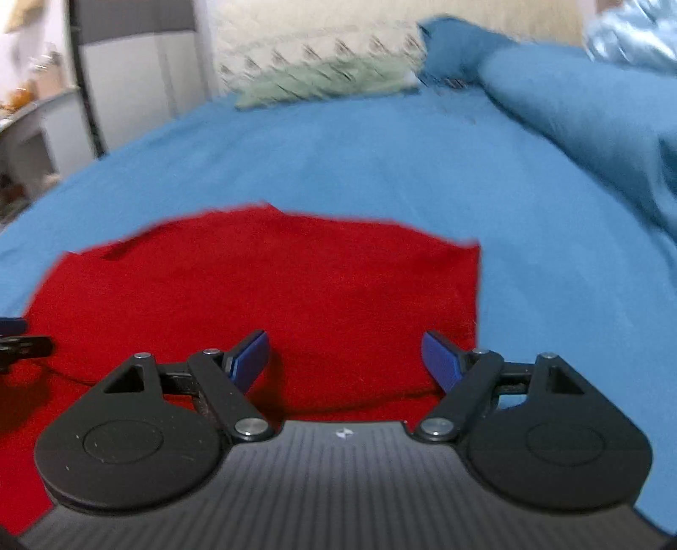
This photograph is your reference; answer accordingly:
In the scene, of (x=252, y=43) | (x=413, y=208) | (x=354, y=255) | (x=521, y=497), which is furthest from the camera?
(x=252, y=43)

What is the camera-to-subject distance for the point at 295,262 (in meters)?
0.202

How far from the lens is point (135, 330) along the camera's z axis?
0.536 ft

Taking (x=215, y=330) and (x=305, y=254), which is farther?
(x=305, y=254)

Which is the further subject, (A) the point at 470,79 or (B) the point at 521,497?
(A) the point at 470,79

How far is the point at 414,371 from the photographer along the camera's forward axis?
0.135 m

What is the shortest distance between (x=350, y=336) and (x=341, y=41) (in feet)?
4.316

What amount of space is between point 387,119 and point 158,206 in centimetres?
52.3

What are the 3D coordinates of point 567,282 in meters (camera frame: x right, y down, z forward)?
(0.157, 0.011, 0.182)

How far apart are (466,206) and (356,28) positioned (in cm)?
117.1

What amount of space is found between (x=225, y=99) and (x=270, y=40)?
1.167 ft

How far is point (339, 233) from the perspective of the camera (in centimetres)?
22.2

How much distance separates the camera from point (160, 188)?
0.444m

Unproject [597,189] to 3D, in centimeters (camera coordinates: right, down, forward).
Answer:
(30.2, -9.3, 27.7)

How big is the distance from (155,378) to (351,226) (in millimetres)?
176

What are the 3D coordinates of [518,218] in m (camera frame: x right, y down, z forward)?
(0.159, -0.044, 0.255)

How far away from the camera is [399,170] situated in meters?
0.388

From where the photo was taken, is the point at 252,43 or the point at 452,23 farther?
the point at 252,43

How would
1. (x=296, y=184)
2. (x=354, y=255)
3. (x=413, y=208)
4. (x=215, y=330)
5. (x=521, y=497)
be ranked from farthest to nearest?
(x=296, y=184) → (x=413, y=208) → (x=354, y=255) → (x=215, y=330) → (x=521, y=497)

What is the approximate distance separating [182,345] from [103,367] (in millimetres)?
59

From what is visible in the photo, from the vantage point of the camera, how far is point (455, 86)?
3.013 ft

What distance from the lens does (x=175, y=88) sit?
3.930ft

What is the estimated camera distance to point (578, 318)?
0.157 m
